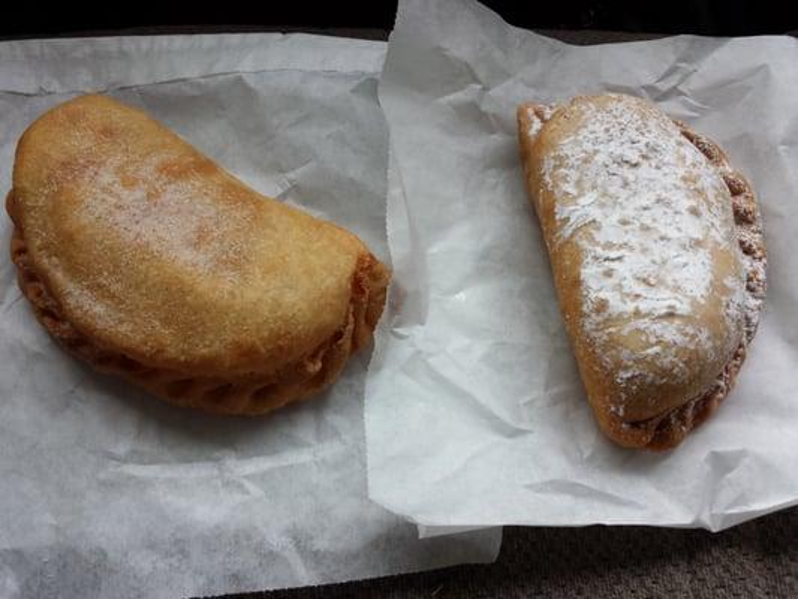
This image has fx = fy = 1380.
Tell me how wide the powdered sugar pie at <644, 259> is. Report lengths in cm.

About 8 cm

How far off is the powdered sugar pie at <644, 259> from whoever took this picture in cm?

About 50 cm

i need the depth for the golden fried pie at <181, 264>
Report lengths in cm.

About 50 cm

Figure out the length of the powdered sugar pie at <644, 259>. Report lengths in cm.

About 13 cm

